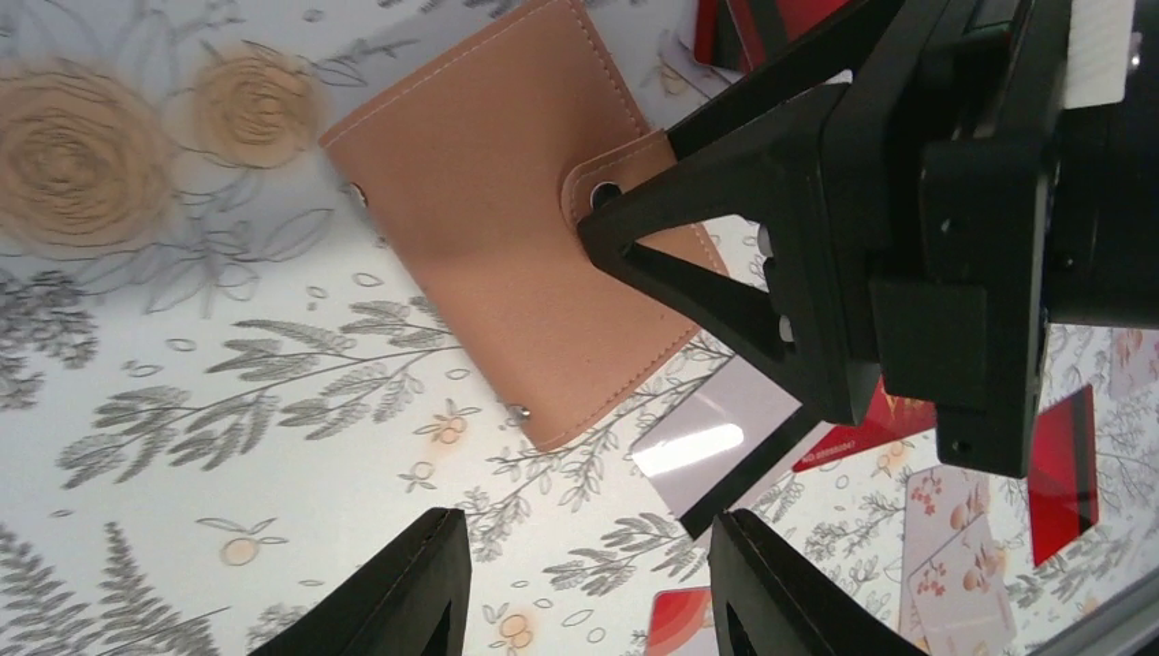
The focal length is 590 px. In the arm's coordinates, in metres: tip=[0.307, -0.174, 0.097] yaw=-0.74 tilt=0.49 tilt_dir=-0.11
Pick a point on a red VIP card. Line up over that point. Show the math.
Red VIP card: at (900, 416)
Spot straight below the gripper: (474, 400)
Offset right in the image ≈ 0.179 m
Offset up in the image ≈ -0.030 m
Image right, in the arm's axes = (cos(yaw), sin(yaw)) = (cos(-0.74), sin(-0.74)) = (0.738, -0.674)
Image up, in the arm's axes = (-sin(yaw), cos(yaw)) = (0.674, 0.738)
Move = offset right × image right + offset up × image up = 0.179 × (0.738, -0.674) + (-0.030) × (0.674, 0.738) = (0.112, -0.143) m
Target = tip + move = (0.307, -0.174) + (0.112, -0.143) = (0.419, -0.317) m
Distance to move = √(0.112² + (-0.143)²) = 0.182 m
Lined up already (within 0.02 m)? 0.182 ≥ 0.02, so no
